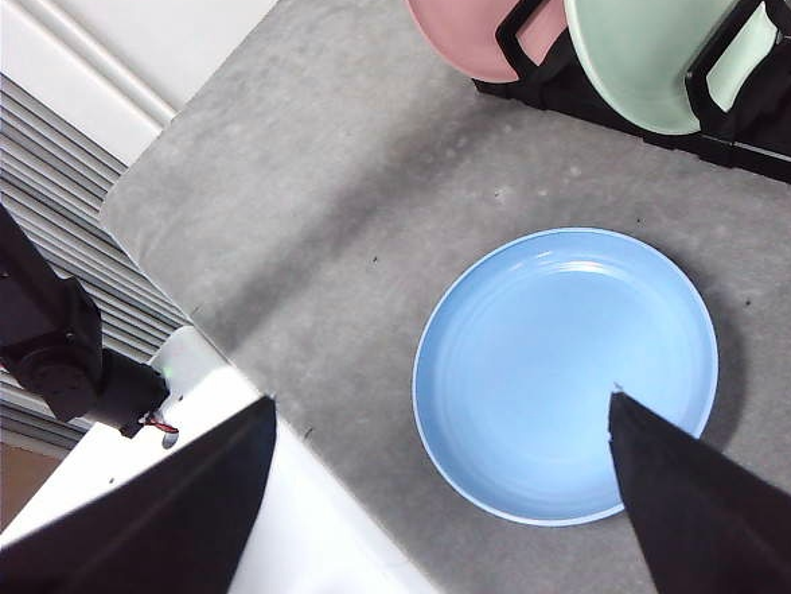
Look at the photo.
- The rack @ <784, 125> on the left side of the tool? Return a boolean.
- False
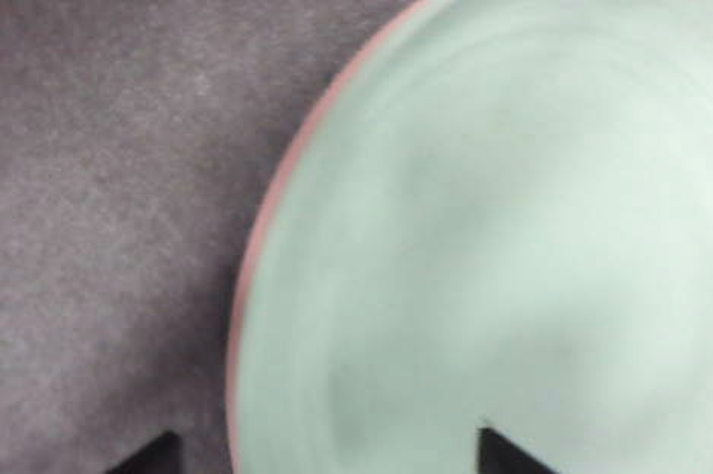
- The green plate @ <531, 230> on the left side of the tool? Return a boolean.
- False
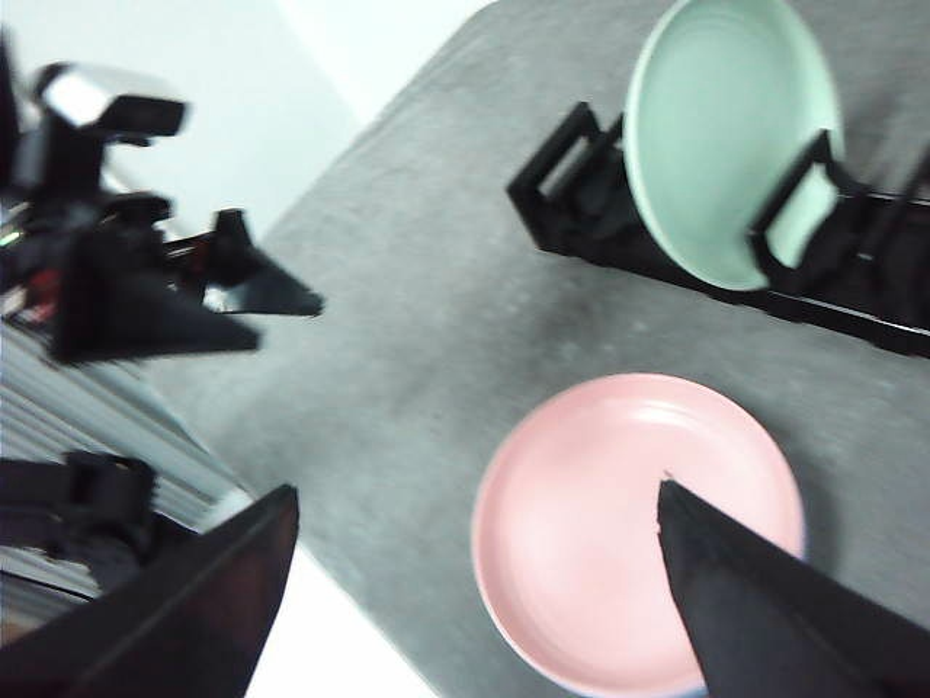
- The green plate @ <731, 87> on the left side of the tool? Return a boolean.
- False
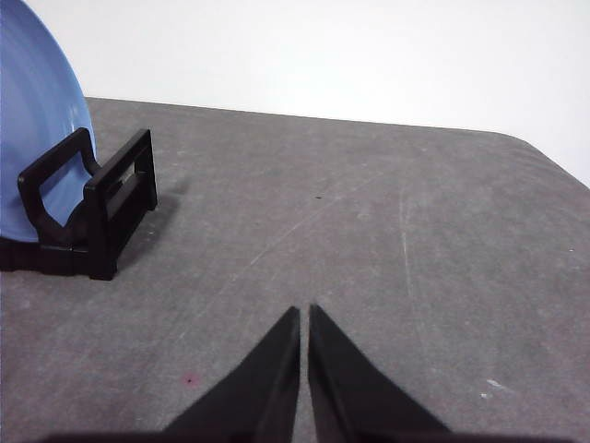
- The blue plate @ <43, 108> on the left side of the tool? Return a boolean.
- True
